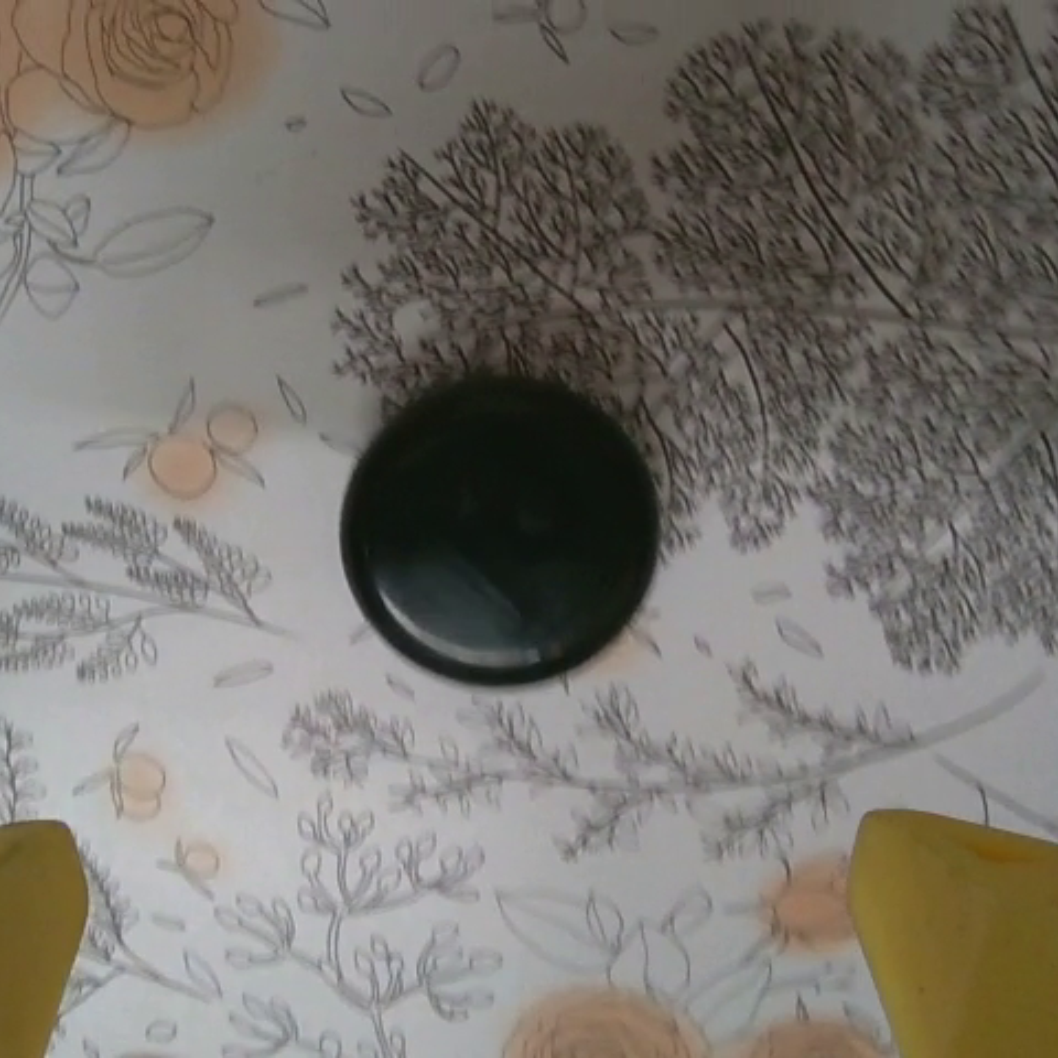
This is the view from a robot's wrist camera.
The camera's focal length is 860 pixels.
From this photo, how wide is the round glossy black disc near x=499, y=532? 0.048m.
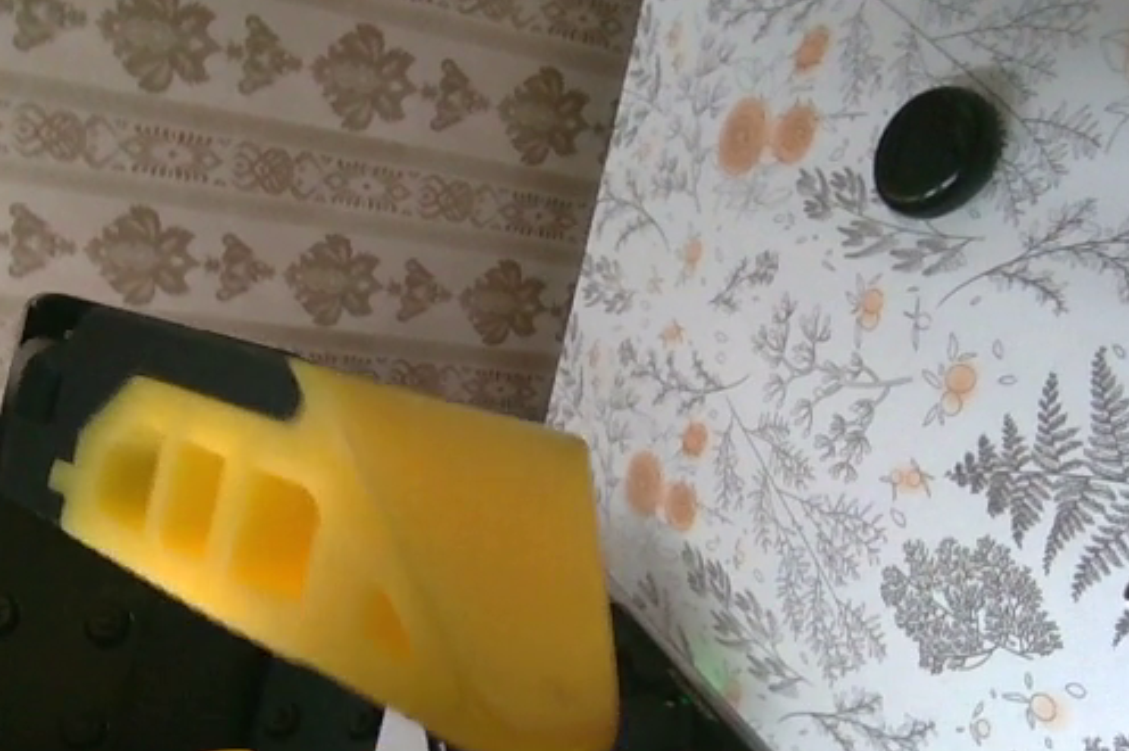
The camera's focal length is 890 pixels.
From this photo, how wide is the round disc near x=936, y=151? 0.047m.
